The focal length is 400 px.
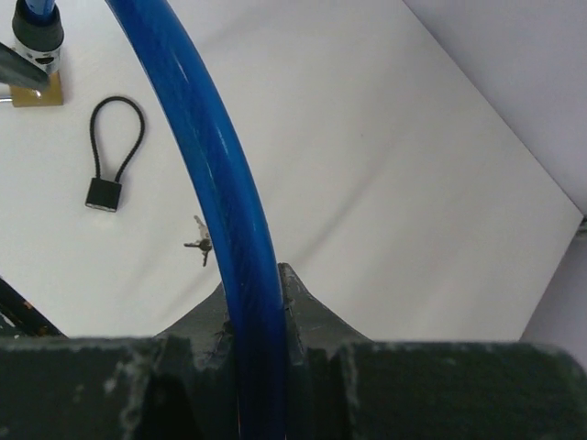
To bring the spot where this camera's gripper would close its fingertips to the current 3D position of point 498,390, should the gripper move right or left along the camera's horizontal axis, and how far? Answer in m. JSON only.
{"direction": "right", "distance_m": 0.029}

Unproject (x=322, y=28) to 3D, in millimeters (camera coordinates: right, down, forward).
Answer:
(42, -287, 595)

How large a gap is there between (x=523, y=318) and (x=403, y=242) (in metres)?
0.254

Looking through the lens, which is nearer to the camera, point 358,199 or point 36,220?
point 36,220

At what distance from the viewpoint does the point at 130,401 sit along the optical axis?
3.1 centimetres

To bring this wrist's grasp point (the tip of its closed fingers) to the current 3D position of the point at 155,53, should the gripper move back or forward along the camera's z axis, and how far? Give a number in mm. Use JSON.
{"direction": "back", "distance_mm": 70}

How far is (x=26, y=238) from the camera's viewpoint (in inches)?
15.70

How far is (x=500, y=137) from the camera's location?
70.7 cm

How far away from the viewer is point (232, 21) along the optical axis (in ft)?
1.762

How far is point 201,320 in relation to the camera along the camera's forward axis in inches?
3.43

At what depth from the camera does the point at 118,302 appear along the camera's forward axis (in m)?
0.426

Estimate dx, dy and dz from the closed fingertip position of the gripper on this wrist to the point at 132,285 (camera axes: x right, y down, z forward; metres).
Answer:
(-0.170, 0.056, 0.285)

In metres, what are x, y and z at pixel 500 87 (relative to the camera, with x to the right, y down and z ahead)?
(0.346, -0.223, 0.687)

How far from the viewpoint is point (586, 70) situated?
59.7cm

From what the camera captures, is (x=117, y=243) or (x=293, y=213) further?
(x=293, y=213)

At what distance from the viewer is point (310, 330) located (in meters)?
0.082

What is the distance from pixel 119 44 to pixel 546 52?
0.605m

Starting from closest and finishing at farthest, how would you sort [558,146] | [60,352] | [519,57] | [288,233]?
[60,352]
[288,233]
[519,57]
[558,146]

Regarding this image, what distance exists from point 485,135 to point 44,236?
0.679 m

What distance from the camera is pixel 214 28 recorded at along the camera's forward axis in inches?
20.64

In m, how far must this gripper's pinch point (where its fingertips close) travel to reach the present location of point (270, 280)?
0.065

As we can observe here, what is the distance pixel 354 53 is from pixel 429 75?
142 millimetres

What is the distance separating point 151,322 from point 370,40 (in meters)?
0.522

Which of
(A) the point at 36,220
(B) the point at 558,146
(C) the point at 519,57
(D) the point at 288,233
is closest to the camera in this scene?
(A) the point at 36,220

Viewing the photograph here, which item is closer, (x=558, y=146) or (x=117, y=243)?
(x=117, y=243)

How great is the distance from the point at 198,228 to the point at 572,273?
65.6 centimetres

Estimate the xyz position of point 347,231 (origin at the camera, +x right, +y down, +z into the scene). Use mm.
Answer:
(73, 16, 556)
